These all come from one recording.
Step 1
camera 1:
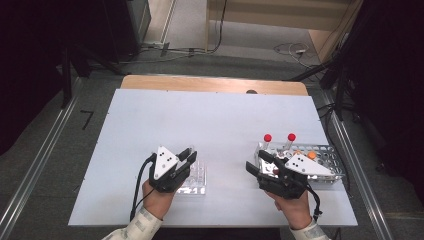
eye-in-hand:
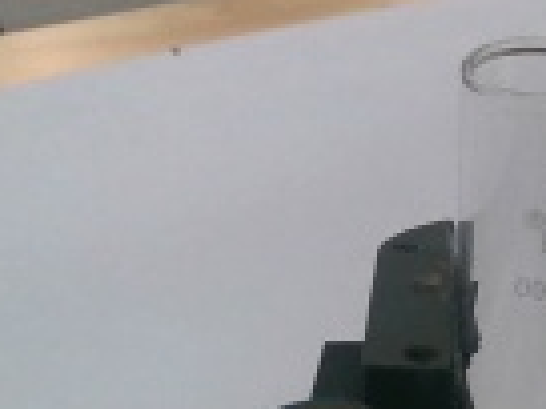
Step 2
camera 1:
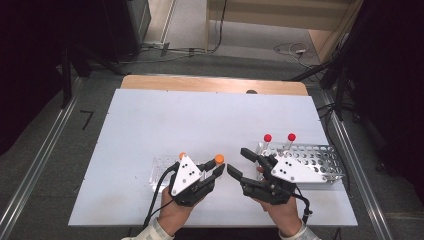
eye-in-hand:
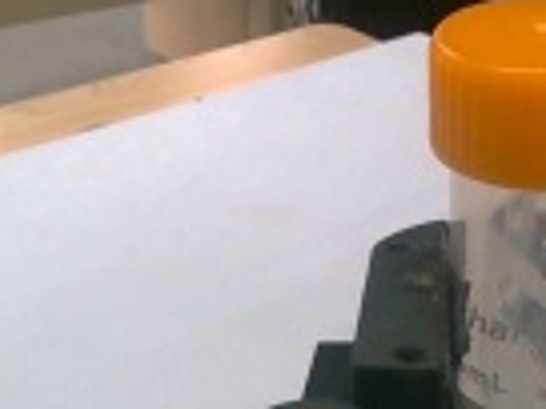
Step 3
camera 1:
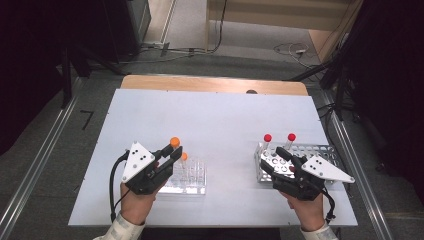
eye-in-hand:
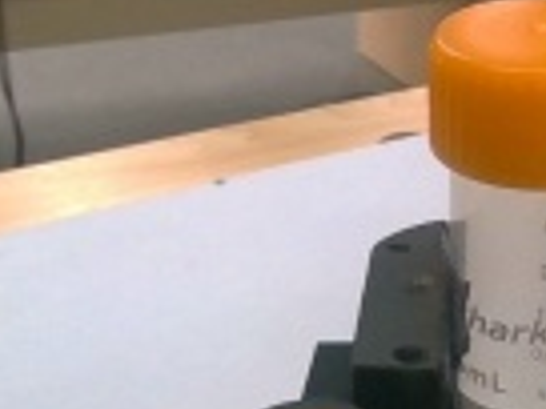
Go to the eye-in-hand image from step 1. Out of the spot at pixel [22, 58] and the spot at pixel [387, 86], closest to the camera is the spot at pixel [387, 86].
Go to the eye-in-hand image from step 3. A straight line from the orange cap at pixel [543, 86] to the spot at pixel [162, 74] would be two hundred forty-one centimetres long.
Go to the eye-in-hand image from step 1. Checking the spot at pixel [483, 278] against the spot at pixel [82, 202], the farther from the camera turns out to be the spot at pixel [82, 202].
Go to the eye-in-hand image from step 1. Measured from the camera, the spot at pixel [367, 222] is thirty-three centimetres away.
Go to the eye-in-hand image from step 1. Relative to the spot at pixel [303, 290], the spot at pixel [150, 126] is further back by nine centimetres.
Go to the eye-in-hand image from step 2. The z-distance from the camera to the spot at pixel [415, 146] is fifty-one centimetres.
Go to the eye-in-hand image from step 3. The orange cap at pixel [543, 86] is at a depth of six centimetres.
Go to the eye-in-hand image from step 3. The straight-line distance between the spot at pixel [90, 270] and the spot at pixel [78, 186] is twelve centimetres.
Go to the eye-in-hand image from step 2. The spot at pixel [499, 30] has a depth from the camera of seven centimetres.
